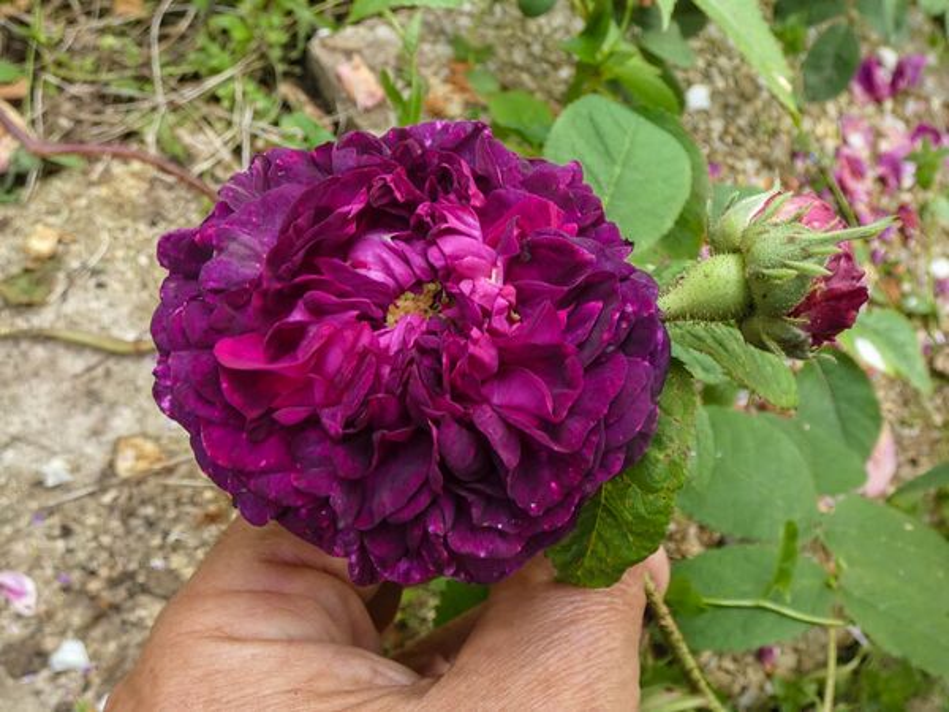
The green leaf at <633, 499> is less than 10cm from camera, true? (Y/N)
N.
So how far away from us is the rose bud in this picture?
24.3cm.
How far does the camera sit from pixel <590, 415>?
23.6cm.
